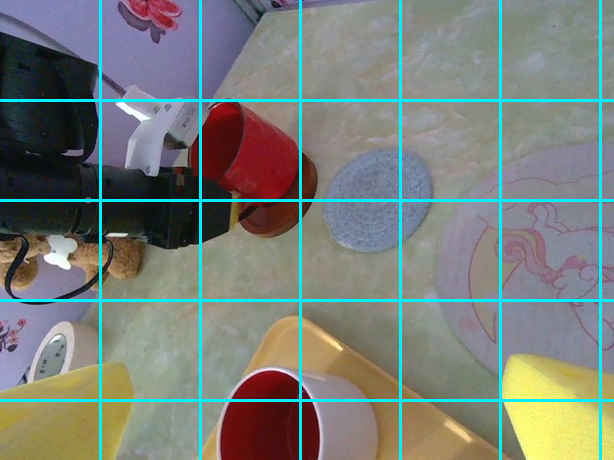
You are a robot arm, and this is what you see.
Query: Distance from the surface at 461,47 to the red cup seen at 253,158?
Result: 0.23 m
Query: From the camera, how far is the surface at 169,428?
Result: 0.39 m
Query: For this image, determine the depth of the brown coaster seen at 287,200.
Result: 0.40 m
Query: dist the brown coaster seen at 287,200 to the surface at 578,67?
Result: 0.28 m
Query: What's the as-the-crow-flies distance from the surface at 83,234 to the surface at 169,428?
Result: 0.24 m
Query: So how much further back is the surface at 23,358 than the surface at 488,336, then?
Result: 0.35 m
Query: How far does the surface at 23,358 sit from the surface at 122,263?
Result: 0.28 m
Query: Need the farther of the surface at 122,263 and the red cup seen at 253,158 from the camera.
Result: the surface at 122,263
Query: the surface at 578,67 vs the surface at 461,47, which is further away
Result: the surface at 461,47
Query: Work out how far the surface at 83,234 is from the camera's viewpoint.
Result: 0.27 m
